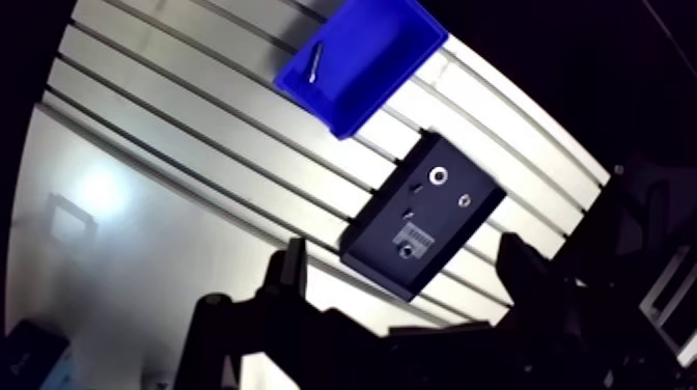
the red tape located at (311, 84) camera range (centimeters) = Not in the image.
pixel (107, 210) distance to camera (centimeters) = 50.3
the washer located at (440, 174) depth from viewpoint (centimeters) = 50.3
